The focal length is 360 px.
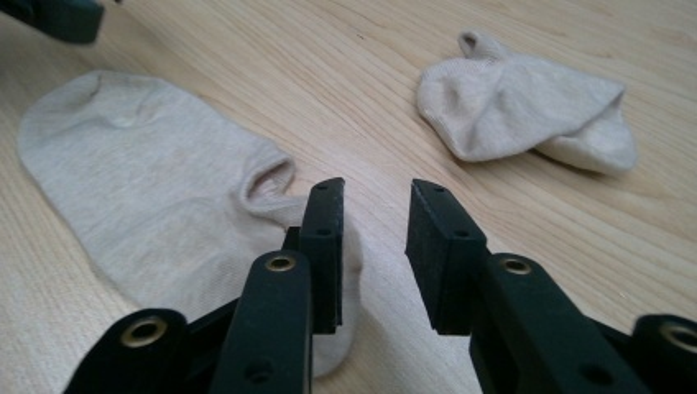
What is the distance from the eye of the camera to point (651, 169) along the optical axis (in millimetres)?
177

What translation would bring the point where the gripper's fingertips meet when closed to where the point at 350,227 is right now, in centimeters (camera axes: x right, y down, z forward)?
(-0.8, 0.6, 3.4)

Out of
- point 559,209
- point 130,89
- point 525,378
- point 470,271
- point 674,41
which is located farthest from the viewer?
point 674,41

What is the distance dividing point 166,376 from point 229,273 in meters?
0.073

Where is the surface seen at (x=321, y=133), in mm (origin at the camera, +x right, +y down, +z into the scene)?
(-13, -31, 176)

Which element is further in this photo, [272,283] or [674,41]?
[674,41]

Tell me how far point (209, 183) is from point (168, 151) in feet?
0.094

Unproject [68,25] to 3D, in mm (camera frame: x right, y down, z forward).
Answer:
(-113, -69, 143)

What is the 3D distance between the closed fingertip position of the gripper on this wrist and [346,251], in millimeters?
32

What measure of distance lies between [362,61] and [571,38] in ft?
0.498

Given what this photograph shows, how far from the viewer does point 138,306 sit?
4.81 inches

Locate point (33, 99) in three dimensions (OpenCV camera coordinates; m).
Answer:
(-0.156, -0.048, 0.176)

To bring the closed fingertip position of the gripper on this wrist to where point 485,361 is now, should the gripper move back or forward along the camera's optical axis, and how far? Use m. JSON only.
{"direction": "back", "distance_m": 0.045}

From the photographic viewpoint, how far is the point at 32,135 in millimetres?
158

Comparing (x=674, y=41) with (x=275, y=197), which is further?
(x=674, y=41)

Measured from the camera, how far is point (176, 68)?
7.80 inches

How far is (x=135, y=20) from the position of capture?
22.2cm

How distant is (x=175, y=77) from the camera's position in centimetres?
19.3

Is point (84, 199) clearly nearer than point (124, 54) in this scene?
Yes

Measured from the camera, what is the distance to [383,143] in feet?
0.574

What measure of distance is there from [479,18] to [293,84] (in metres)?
0.150

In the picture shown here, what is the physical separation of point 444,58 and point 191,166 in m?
0.161

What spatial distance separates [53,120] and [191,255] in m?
0.101

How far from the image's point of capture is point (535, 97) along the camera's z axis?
179mm

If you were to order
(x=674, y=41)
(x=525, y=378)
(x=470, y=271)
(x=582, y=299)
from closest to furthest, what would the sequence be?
(x=525, y=378), (x=470, y=271), (x=582, y=299), (x=674, y=41)

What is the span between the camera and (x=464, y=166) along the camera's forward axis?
17.0 centimetres

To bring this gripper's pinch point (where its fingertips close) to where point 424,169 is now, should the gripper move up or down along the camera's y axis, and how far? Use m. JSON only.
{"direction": "up", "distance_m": 0.019}
